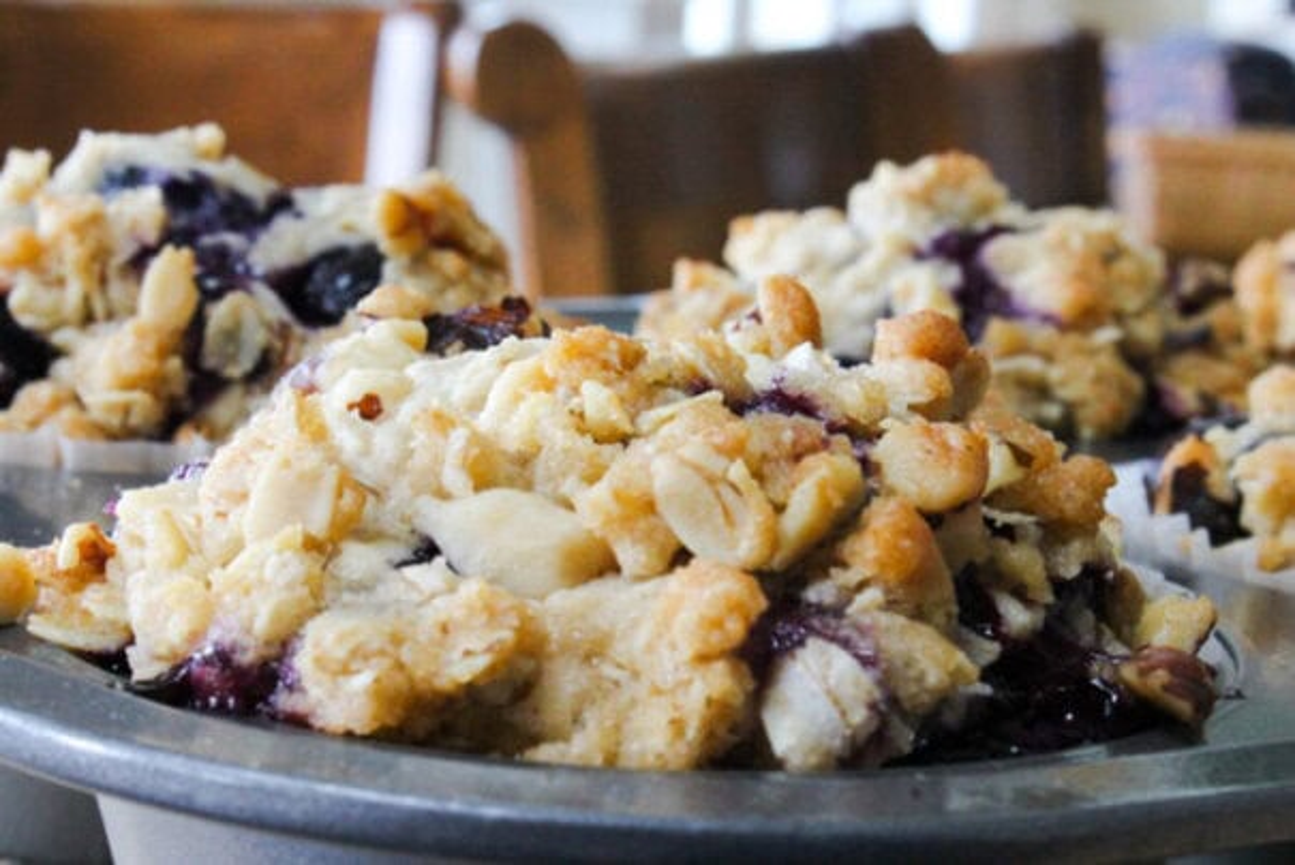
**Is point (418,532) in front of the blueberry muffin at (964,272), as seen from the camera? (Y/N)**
Y

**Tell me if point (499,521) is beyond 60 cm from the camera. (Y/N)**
N

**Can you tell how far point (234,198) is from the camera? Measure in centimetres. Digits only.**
41.4

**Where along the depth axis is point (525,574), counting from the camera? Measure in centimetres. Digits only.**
30.7

